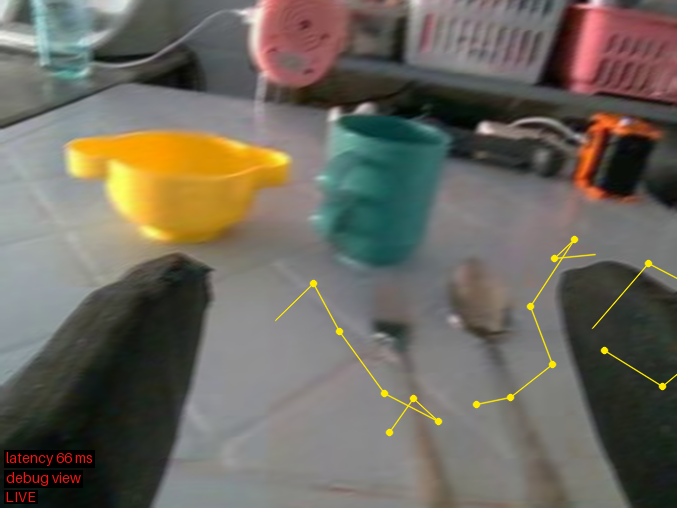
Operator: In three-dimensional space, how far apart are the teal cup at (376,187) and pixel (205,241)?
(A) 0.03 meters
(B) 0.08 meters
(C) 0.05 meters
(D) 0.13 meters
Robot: D
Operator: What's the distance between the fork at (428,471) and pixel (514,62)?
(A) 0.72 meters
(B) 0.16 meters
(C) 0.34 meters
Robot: A
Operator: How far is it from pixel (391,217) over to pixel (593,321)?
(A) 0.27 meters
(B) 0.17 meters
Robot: A
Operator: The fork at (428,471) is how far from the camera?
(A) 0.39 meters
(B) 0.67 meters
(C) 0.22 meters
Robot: C
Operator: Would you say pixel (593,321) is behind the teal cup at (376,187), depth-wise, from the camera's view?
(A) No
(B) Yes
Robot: A
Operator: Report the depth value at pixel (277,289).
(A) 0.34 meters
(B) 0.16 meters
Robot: A
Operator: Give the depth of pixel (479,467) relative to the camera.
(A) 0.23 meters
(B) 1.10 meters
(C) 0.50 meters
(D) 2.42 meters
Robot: A
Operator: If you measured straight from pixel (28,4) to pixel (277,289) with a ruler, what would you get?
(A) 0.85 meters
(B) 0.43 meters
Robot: A
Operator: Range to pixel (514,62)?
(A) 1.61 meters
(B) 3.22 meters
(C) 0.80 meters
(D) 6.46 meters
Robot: C
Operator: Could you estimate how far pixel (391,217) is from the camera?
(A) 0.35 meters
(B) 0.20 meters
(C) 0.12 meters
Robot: A
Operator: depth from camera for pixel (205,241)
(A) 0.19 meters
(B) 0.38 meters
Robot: B
